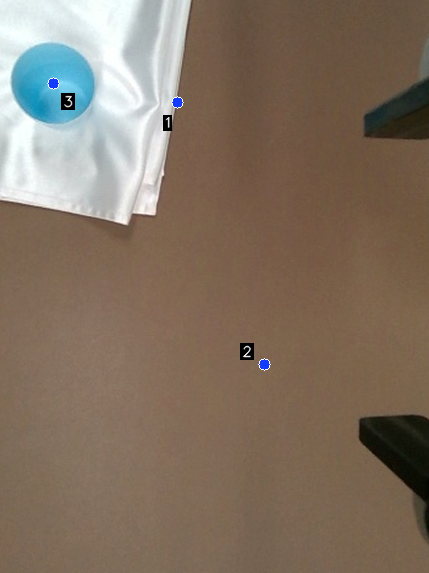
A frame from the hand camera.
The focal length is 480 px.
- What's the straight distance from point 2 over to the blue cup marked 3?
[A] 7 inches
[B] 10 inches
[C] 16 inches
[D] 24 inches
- C
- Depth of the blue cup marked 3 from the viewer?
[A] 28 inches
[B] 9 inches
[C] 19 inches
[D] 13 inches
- C
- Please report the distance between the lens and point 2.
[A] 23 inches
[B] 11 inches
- A
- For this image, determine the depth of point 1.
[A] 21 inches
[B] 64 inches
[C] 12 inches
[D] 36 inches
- A
